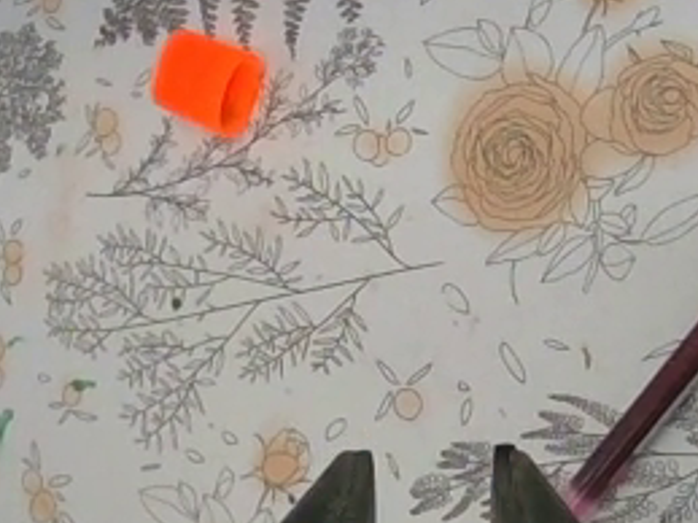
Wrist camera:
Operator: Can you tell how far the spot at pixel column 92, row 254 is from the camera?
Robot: 37.1 cm
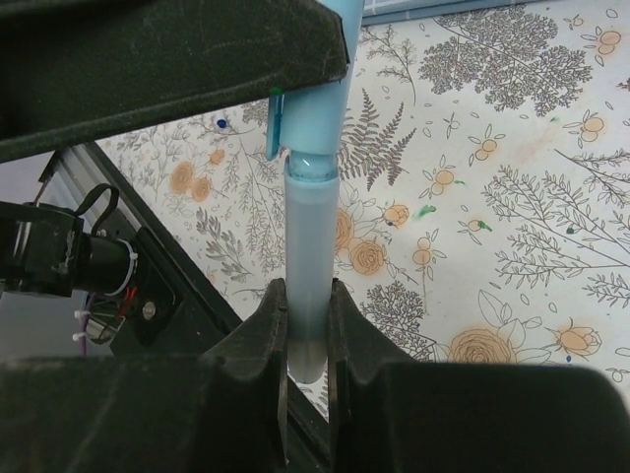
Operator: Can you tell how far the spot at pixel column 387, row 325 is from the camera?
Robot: 27.9 cm
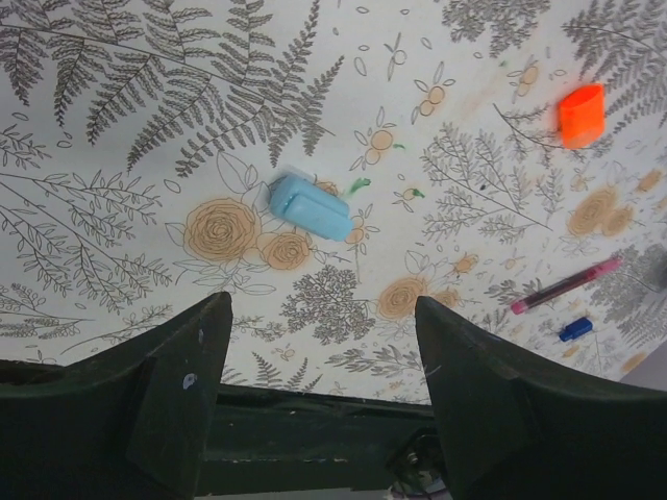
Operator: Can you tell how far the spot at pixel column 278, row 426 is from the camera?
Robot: 34.6 cm
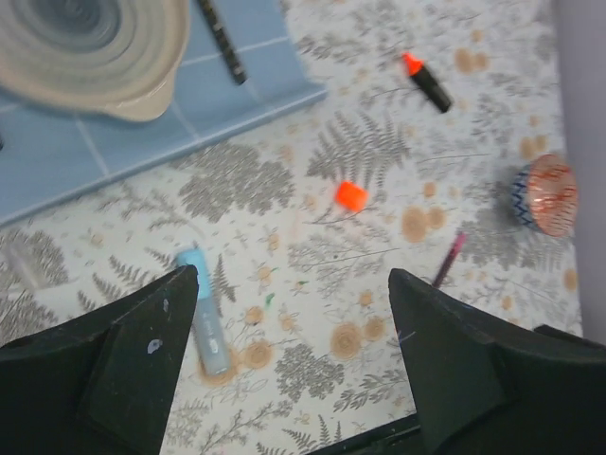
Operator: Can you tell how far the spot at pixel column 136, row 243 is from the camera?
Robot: 32.9 cm
